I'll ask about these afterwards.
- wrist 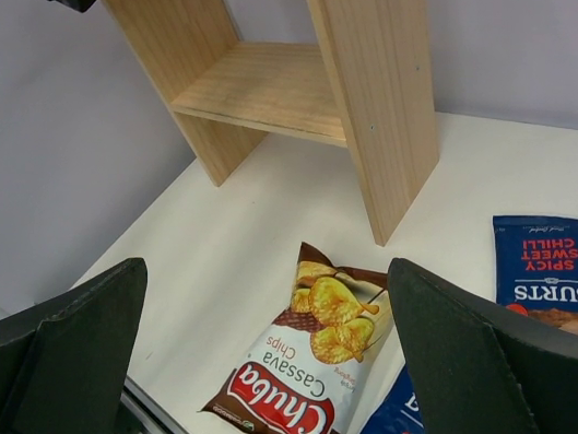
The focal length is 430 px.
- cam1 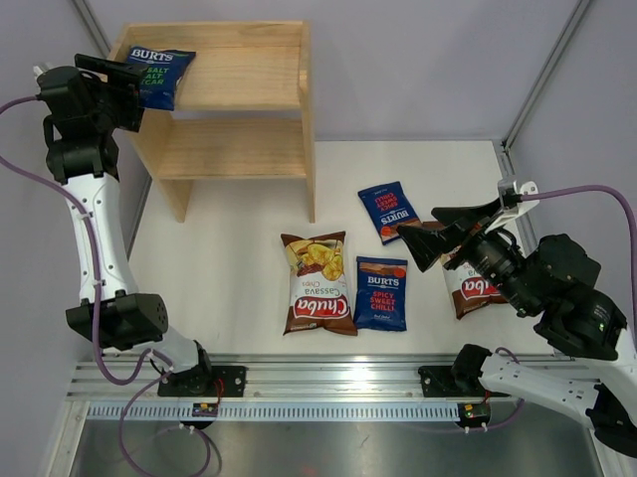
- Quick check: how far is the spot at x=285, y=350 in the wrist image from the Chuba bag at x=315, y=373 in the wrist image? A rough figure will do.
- 0.05 meters
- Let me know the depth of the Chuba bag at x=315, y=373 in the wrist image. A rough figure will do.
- 0.50 meters
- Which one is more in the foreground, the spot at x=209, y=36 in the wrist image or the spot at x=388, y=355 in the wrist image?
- the spot at x=388, y=355 in the wrist image
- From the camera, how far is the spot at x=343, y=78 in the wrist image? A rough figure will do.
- 0.46 meters
